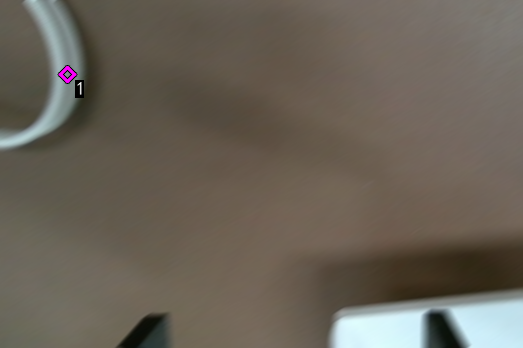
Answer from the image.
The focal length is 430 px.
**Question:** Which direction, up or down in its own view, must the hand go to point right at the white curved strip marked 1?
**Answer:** up

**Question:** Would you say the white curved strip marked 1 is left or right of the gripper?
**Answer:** left

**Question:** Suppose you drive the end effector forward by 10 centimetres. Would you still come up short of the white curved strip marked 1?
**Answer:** yes

